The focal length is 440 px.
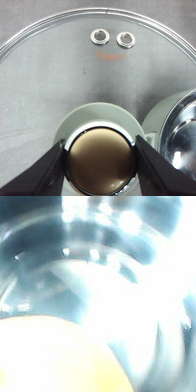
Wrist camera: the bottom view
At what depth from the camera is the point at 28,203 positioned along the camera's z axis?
30.1 cm

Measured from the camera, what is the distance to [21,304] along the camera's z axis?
1.111 feet

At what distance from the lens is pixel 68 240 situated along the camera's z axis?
0.333m

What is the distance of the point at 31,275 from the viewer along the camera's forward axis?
13.44 inches

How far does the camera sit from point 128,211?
0.307 metres

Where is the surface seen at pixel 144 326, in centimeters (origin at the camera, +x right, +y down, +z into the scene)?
(3.5, 2.5, 34.2)

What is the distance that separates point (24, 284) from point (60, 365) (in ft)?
0.828

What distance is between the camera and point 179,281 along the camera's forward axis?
0.312m

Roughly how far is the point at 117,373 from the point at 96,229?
9.14 inches

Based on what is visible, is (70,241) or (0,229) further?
(70,241)

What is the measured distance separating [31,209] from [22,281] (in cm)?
6.0

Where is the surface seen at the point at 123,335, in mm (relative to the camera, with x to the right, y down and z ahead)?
(20, 32, 340)

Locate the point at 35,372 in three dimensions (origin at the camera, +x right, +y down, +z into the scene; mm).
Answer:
(-13, 17, 92)

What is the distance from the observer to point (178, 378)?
0.308m

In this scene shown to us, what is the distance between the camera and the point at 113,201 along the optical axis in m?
0.304

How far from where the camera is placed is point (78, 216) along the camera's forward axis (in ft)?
1.047

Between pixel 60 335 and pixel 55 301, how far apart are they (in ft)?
0.799

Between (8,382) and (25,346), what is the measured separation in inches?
0.40
